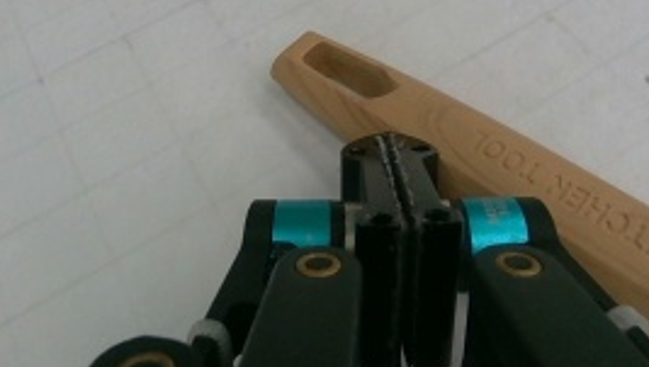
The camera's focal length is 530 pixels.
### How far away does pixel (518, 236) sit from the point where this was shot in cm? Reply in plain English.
It's about 7.5 cm away.

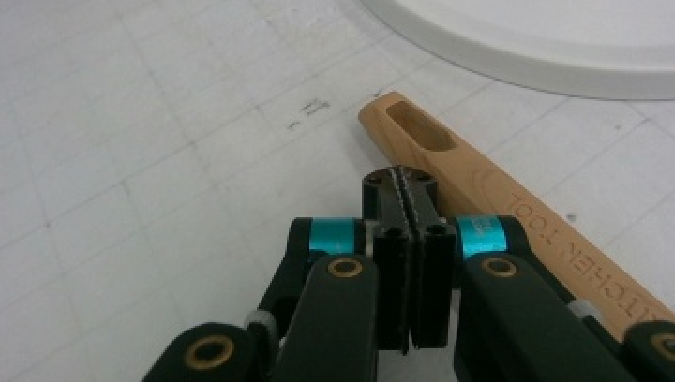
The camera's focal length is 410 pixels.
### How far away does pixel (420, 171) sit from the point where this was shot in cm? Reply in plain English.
It's about 9.4 cm away.

